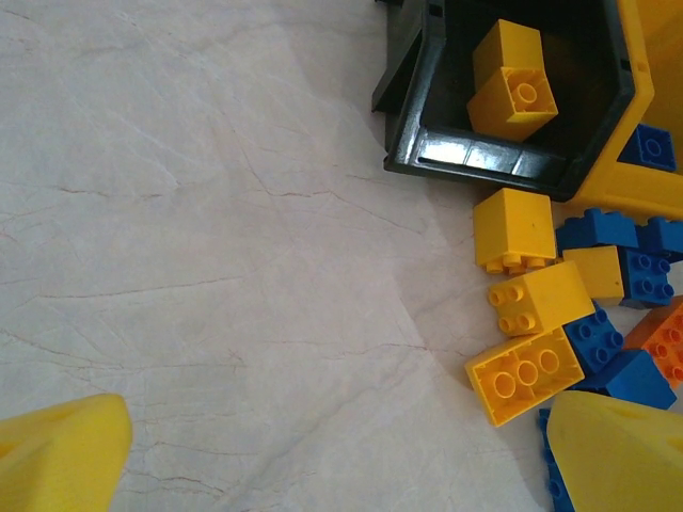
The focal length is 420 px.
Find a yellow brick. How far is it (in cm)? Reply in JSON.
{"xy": [513, 221], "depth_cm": 23.2}
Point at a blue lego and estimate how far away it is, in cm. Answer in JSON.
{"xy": [632, 378], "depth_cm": 22.5}
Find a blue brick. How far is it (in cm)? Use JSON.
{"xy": [599, 228], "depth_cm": 25.0}
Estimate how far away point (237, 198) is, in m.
0.226
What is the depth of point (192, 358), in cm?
19.8
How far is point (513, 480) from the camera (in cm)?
22.5
